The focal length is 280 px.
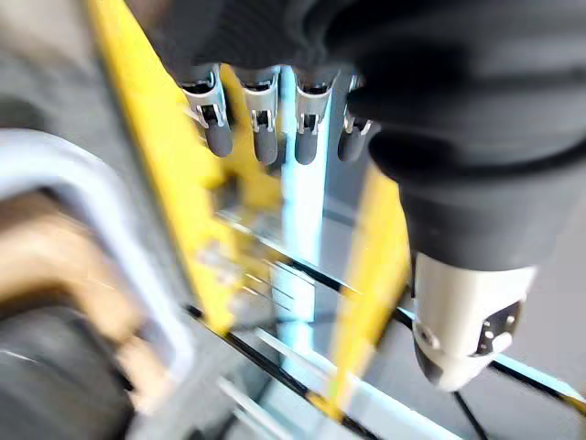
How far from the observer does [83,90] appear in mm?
516

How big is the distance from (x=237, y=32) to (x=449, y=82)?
0.176 feet

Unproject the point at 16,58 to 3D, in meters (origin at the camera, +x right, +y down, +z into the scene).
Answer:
(-0.451, -0.267, 0.424)

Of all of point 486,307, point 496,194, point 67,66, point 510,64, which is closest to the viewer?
point 510,64

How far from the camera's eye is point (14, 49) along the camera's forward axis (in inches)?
16.41

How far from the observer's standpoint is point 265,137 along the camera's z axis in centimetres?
16.4

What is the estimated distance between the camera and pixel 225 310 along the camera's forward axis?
2.817 feet

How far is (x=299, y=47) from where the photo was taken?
0.229 ft

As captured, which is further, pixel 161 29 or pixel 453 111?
pixel 161 29

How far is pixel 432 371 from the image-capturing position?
0.490 feet

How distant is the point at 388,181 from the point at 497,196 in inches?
12.42

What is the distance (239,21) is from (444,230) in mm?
78

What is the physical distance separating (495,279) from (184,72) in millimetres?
132

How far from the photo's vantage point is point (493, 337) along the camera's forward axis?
0.118 m

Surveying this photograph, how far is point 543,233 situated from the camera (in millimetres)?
77

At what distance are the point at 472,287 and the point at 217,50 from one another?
11.4 cm

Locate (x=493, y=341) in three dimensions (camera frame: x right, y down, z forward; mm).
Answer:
(84, 50, 120)

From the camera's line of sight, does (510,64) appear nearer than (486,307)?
Yes

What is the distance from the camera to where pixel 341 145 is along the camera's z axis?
152 mm

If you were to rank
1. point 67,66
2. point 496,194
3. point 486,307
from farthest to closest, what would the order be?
point 67,66 → point 486,307 → point 496,194

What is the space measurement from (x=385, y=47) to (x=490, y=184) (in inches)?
1.53

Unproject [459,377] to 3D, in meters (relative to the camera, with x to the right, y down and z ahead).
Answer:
(0.083, 0.078, 0.143)

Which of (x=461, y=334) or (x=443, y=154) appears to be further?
(x=461, y=334)
